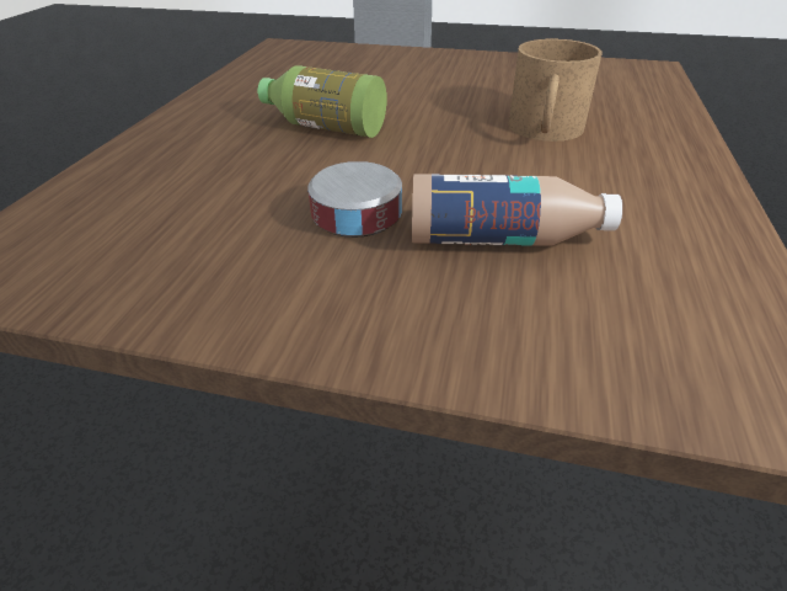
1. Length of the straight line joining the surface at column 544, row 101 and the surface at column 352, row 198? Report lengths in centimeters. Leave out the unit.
28.3
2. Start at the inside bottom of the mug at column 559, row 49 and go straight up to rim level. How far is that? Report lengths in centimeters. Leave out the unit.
8.4
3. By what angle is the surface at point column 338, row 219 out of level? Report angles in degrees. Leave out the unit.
90
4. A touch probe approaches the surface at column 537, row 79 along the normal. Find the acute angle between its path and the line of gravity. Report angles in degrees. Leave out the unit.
90
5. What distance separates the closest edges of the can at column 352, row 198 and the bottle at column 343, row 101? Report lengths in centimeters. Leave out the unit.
10.6
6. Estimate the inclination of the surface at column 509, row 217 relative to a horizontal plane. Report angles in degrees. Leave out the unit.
70
